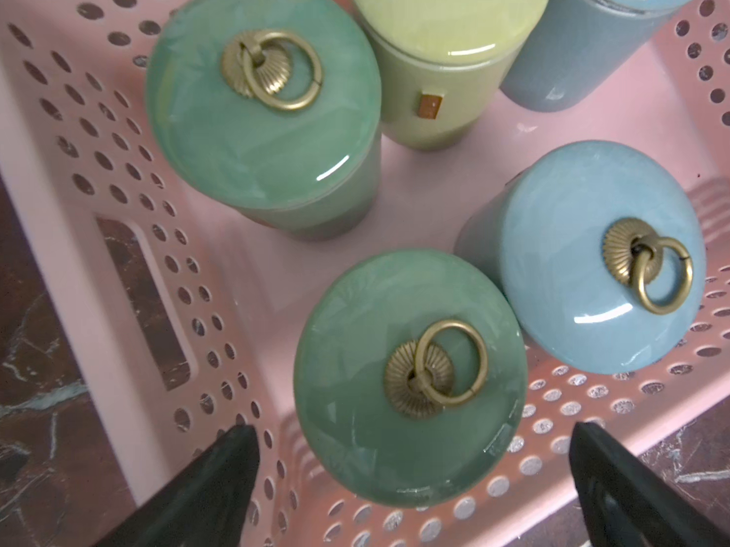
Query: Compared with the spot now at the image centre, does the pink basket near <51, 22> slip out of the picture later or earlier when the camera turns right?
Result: earlier
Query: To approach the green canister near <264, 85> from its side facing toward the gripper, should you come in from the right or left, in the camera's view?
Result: right
